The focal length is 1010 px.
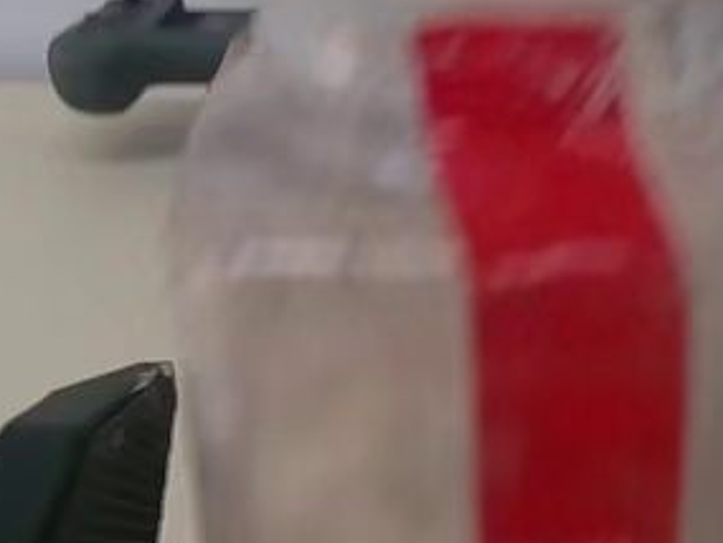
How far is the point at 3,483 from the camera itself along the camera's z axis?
0.070 meters

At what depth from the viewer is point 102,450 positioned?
0.077m

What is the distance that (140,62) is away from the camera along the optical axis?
428 mm

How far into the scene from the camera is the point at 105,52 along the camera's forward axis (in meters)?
0.424

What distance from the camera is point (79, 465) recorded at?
0.241 feet

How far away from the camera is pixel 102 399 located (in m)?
0.084
